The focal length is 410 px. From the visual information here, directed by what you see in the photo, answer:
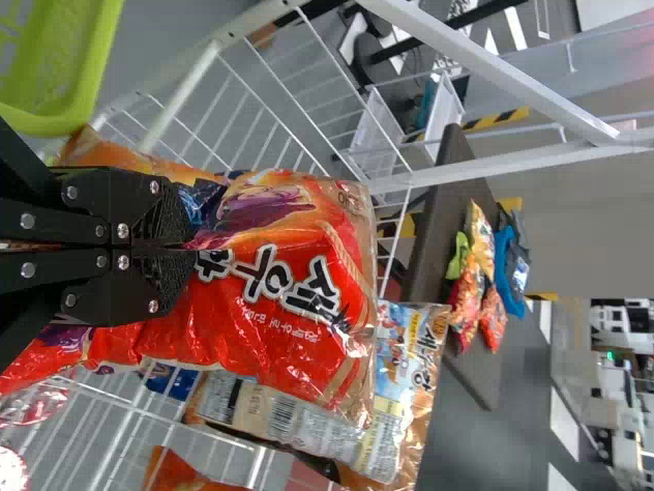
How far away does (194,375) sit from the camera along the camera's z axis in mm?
422

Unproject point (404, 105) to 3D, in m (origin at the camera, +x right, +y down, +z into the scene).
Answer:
(0.507, -0.925, 2.669)

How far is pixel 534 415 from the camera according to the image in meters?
4.402

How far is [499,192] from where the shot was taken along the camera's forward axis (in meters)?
1.823

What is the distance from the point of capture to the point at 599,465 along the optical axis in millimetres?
6375

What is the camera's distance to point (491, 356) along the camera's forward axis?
147.0cm

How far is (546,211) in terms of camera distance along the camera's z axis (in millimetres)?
1656

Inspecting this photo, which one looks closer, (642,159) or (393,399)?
(393,399)

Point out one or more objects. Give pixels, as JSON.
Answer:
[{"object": "bag", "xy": [286, 297]}]

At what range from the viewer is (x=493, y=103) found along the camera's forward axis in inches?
88.48

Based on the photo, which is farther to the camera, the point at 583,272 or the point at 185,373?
the point at 583,272

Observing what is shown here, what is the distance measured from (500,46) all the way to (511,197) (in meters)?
3.487

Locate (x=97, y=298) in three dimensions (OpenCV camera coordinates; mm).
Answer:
(-67, 16, 119)

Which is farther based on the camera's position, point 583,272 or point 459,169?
point 583,272

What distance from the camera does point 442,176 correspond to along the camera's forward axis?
0.478m

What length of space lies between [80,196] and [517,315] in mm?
1684

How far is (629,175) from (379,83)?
128.1 cm

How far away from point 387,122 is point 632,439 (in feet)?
24.147
